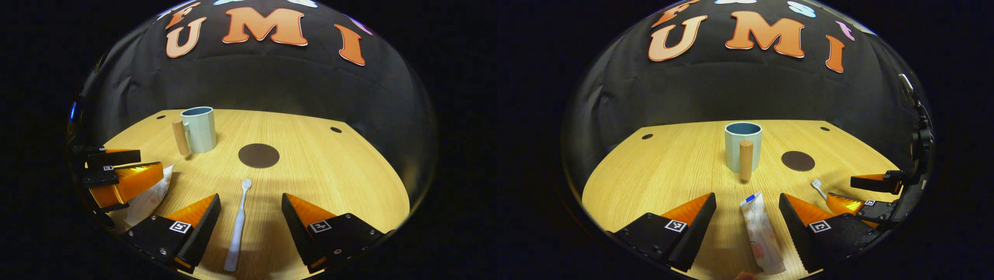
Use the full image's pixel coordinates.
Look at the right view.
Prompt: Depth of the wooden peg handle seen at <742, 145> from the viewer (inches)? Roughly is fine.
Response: Approximately 9 inches.

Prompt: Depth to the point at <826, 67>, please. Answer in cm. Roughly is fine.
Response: Approximately 44 centimeters.

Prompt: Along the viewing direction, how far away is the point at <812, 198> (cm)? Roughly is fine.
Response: Approximately 22 centimeters.

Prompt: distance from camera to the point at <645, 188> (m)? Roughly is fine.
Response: Approximately 0.21 meters.

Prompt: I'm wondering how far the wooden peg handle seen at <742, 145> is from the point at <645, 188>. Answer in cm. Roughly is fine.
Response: Approximately 28 centimeters.

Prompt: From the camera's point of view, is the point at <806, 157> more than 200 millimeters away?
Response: Yep.

